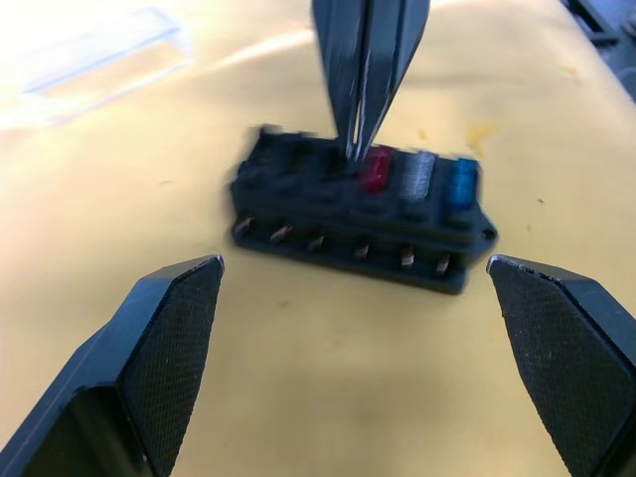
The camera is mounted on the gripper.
Camera distance of the grey fuse near (420, 177) (cm)? Reply in plain English.
Answer: The distance between the camera and the grey fuse near (420, 177) comes out to 14.7 cm.
Camera distance of the spot at (199, 301) (cm)? Reply in plain English.
Answer: The distance between the camera and the spot at (199, 301) comes out to 8.6 cm.
Camera distance of the blue fuse near (459, 182) (cm)? Reply in plain English.
Answer: The distance between the camera and the blue fuse near (459, 182) comes out to 14.3 cm.
Camera distance of the red fuse near (378, 169) (cm)? Reply in plain English.
Answer: The distance between the camera and the red fuse near (378, 169) comes out to 14.9 cm.
Camera distance of the spot at (128, 361) (cm)? Reply in plain English.
Answer: The distance between the camera and the spot at (128, 361) comes out to 5.9 cm.
Camera distance of the spot at (166, 179) (cm)? Reply in plain English.
Answer: The distance between the camera and the spot at (166, 179) comes out to 18.9 cm.
From this vantage point, how far off is the spot at (554, 210) (cm)? Reply in plain English.
Answer: The estimated depth of the spot at (554, 210) from the camera is 16.7 cm.
